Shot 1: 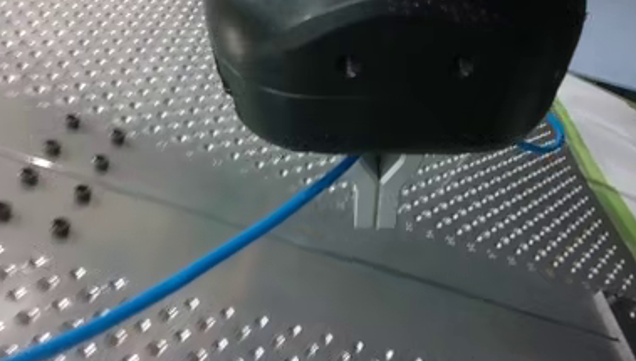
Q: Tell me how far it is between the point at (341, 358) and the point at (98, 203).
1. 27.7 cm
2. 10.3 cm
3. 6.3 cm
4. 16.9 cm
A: 4.
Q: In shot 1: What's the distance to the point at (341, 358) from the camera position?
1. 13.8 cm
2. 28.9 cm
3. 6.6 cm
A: 2.
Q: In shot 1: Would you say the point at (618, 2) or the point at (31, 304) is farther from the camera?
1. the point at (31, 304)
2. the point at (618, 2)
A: 2.
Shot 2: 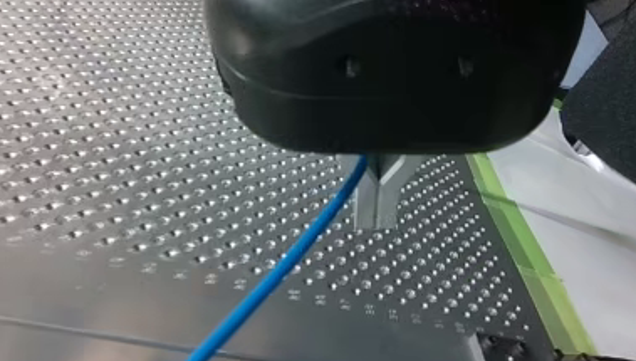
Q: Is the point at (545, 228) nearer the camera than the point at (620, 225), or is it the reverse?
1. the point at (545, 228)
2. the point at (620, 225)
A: 1.
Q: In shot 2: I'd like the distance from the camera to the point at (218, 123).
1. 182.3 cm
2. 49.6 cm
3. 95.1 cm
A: 2.
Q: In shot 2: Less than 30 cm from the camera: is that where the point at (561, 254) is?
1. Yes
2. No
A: 2.
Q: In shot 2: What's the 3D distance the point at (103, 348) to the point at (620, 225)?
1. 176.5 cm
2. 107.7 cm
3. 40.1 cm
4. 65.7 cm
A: 4.
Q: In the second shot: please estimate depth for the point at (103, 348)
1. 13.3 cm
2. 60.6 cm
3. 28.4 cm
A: 3.
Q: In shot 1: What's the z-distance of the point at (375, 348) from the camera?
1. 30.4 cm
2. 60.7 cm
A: 1.
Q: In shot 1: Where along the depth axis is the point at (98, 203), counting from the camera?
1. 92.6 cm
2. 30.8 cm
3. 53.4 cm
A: 2.
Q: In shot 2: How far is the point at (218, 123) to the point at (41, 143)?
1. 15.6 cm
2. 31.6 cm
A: 1.
